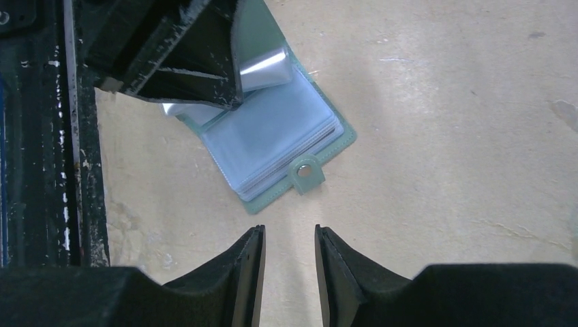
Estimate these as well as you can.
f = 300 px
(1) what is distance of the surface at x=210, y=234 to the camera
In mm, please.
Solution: The surface at x=210, y=234 has a depth from the camera of 239 millimetres.
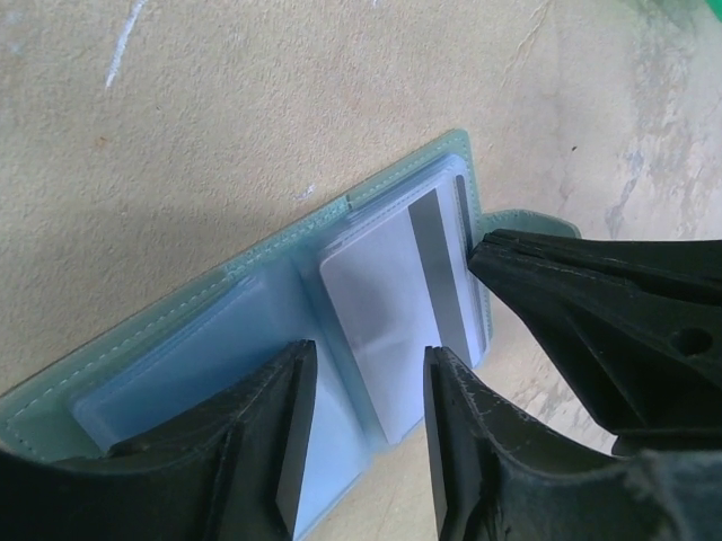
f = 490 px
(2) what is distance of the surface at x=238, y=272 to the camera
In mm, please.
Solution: The surface at x=238, y=272 has a depth from the camera of 135 millimetres.
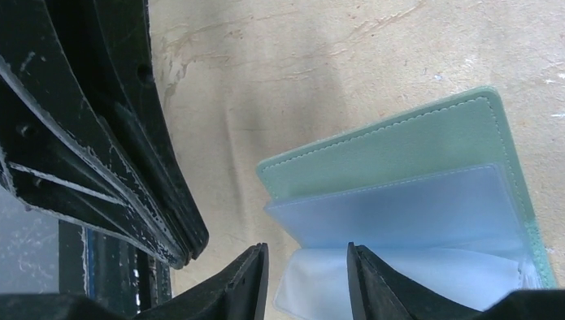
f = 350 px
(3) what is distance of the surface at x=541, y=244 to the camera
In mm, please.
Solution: The surface at x=541, y=244 has a depth from the camera of 135 millimetres.
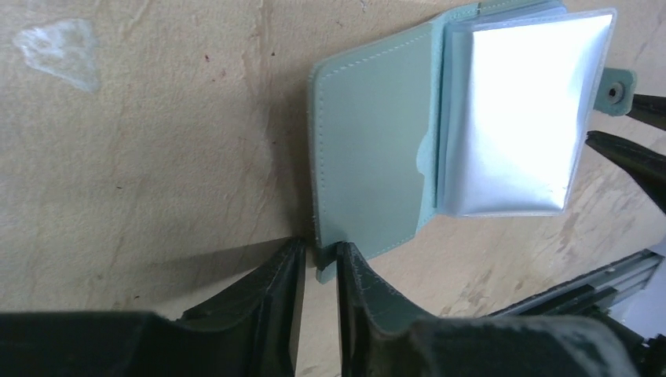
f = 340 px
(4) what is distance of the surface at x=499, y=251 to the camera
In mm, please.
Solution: The surface at x=499, y=251 has a depth from the camera of 263 millimetres.
